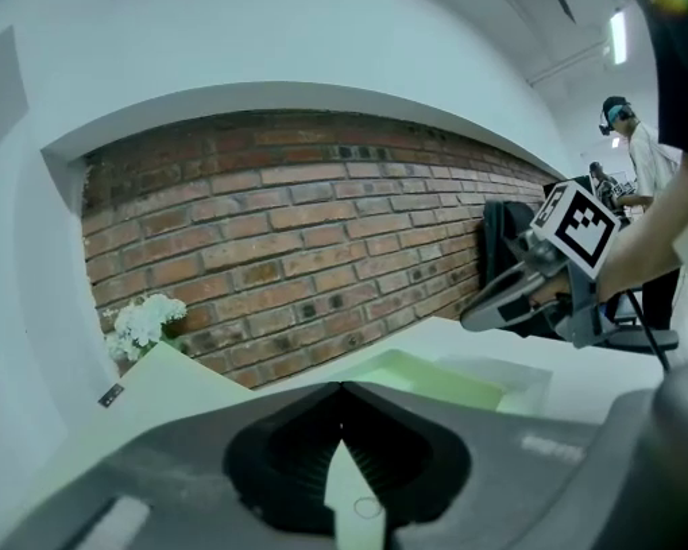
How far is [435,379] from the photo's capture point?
31.4 cm

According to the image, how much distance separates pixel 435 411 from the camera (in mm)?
65

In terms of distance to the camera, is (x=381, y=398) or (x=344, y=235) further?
(x=344, y=235)

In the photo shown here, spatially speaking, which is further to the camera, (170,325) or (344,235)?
(344,235)

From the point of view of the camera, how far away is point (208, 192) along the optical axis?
1.326 ft

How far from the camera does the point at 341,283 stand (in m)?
0.54

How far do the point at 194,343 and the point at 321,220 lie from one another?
1.407 ft

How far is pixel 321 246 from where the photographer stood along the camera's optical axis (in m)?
0.52

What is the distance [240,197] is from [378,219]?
0.38m

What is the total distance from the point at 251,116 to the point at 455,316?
0.94m

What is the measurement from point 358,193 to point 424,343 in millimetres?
450

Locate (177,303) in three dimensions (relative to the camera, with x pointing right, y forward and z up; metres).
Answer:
(-0.342, 0.343, -0.059)

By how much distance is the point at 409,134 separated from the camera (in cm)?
65.7

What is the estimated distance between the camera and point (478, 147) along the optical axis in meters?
0.86

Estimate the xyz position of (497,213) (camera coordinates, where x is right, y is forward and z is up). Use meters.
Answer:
(0.580, 0.658, 0.234)

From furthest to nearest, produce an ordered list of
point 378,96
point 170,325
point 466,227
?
1. point 466,227
2. point 378,96
3. point 170,325

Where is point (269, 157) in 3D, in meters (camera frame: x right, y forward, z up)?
(-0.190, 0.463, 0.306)

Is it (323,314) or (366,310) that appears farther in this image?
(366,310)

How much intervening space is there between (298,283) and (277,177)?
0.28 meters

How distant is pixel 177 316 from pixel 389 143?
777 mm

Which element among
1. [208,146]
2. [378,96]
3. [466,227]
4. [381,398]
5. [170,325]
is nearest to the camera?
[381,398]

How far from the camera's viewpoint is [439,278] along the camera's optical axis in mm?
686

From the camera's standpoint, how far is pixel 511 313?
0.18 metres
